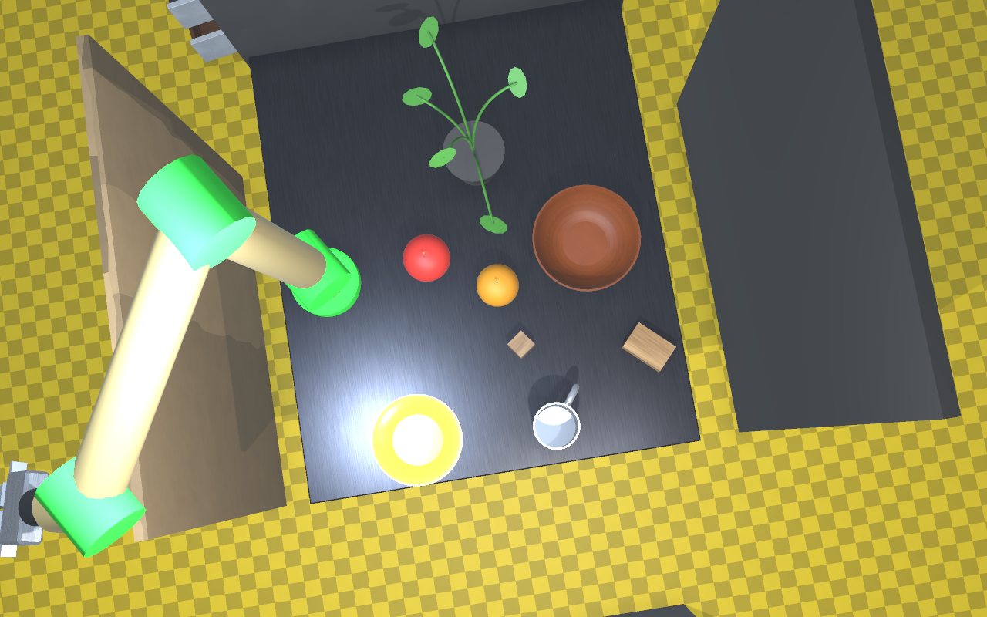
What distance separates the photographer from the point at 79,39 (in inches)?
65.35

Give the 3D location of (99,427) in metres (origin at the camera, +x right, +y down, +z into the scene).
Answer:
(-0.423, 0.128, 1.172)

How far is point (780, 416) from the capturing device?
1.997 meters

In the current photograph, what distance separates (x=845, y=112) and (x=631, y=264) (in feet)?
1.389

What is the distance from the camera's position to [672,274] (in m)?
2.474

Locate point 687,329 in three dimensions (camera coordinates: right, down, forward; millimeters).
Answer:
(436, 48, 2457)

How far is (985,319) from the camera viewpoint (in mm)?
2436

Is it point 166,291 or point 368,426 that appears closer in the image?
point 166,291

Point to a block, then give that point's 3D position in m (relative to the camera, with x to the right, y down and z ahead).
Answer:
[648, 347], at (0.240, 0.060, 1.689)

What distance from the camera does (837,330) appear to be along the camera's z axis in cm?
156.1

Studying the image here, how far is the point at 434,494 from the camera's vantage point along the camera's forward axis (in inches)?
95.74

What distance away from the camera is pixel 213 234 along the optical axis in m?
1.084

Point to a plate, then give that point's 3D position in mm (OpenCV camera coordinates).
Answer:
(416, 439), at (-120, 205, 1703)

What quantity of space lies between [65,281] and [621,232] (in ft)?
4.708

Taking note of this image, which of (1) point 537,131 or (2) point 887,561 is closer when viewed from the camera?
(1) point 537,131

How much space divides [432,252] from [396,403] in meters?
0.242

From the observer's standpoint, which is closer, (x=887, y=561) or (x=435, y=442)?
(x=435, y=442)

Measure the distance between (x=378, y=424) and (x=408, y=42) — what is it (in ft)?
2.048

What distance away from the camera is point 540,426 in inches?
66.89
